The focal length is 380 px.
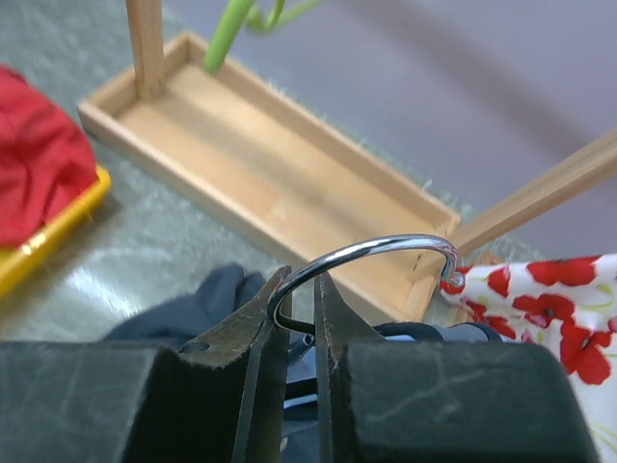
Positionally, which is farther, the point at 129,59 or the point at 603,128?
the point at 129,59

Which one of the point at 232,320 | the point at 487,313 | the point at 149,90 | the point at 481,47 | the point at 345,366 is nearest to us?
the point at 345,366

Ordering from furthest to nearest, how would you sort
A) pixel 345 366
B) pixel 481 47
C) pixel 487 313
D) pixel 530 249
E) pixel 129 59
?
1. pixel 530 249
2. pixel 129 59
3. pixel 481 47
4. pixel 487 313
5. pixel 345 366

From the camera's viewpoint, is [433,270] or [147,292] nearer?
[147,292]

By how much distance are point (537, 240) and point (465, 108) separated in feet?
1.085

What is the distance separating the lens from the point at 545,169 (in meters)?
0.623

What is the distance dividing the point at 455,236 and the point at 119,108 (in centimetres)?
53.3

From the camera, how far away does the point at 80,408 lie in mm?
31

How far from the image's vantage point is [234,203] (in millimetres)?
525

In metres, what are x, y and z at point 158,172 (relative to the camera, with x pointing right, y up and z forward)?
(-0.225, 0.082, 0.539)

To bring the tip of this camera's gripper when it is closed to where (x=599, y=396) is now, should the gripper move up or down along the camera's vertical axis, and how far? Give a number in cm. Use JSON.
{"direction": "down", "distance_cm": 11.9}

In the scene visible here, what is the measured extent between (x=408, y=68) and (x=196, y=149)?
359 millimetres

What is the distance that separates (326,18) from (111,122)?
359 mm

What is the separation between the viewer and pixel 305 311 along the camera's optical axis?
98mm

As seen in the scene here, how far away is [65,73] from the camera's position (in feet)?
1.912

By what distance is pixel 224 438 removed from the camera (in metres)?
0.051

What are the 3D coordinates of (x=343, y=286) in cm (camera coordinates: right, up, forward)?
(3.9, -8.1, 53.5)

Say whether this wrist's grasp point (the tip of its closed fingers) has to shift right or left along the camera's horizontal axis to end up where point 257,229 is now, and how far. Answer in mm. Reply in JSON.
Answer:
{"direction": "left", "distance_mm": 75}

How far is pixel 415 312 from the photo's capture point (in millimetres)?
551

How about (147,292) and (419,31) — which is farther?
(419,31)

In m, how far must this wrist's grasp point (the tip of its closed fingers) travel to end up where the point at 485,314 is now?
0.349

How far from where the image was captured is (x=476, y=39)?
52.2 cm

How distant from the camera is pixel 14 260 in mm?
403

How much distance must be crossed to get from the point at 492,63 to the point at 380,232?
11.89 inches

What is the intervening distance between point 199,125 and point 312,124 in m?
0.187

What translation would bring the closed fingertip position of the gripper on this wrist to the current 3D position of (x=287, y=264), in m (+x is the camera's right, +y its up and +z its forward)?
(-0.036, -0.034, 0.413)

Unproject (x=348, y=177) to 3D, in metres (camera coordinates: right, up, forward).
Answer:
(0.058, 0.092, 0.670)
